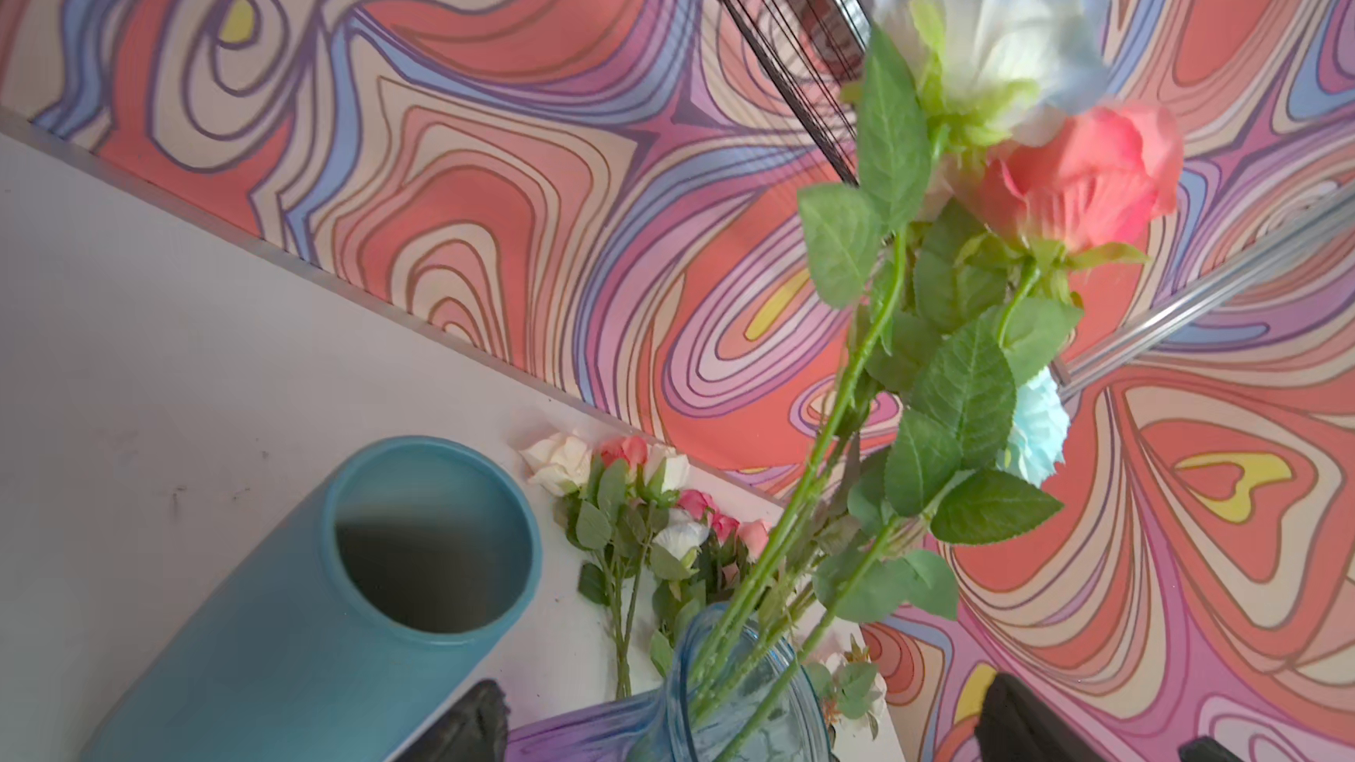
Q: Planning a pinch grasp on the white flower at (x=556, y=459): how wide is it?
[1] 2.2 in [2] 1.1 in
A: 1
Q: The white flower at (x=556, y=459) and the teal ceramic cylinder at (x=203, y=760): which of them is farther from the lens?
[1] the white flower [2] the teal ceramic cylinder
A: 1
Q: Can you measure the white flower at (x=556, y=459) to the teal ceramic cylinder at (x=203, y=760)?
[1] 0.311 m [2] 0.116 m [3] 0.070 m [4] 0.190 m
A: 1
